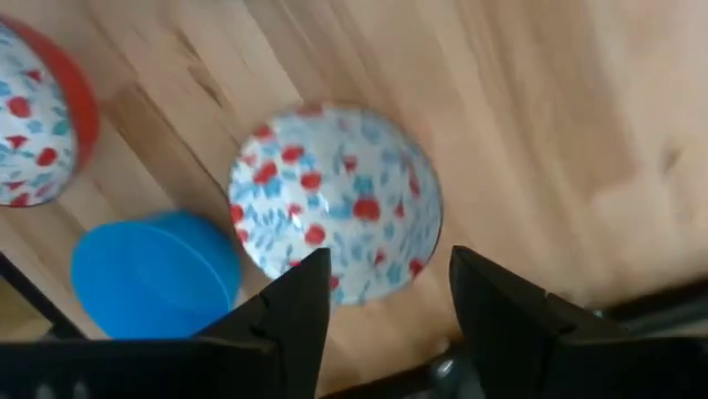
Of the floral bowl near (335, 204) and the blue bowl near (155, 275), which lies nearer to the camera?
the floral bowl
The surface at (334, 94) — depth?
227 mm
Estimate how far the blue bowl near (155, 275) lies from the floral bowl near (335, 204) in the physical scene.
204 mm
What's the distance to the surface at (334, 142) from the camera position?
186 mm
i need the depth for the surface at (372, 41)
212 mm
